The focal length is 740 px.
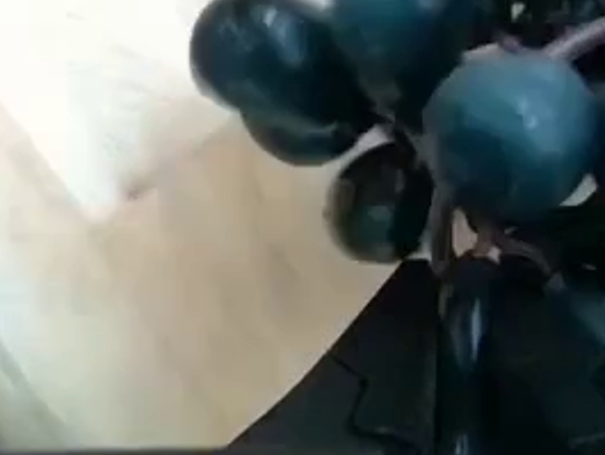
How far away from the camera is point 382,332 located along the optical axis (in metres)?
0.080

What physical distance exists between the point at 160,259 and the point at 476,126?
0.094 metres

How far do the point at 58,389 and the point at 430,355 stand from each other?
116 mm

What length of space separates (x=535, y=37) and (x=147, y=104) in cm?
8.7

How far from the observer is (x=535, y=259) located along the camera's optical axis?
0.096 meters

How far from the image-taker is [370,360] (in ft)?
0.241

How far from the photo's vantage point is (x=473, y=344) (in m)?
0.087

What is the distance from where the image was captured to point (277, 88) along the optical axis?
0.310 ft

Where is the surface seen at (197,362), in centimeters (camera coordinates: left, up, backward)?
(2.1, -2.7, -15.9)

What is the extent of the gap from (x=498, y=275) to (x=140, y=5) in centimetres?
9.6

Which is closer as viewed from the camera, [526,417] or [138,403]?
[526,417]

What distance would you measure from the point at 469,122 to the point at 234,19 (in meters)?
0.034

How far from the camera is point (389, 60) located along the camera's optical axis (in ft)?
0.292

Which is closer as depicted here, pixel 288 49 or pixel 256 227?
pixel 288 49

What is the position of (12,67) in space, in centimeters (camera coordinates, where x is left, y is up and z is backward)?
(6.0, 3.4, -16.2)

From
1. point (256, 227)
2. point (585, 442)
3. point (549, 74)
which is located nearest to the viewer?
point (585, 442)

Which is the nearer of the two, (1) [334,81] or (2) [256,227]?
(1) [334,81]

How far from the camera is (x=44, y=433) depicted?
0.171m

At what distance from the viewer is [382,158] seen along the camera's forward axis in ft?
0.341

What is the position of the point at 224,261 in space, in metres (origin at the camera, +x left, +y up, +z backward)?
(0.015, -0.007, -0.154)

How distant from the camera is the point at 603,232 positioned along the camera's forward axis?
90 mm

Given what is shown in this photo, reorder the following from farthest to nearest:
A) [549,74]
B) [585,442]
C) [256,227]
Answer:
[256,227] > [549,74] > [585,442]

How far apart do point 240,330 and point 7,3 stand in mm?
84
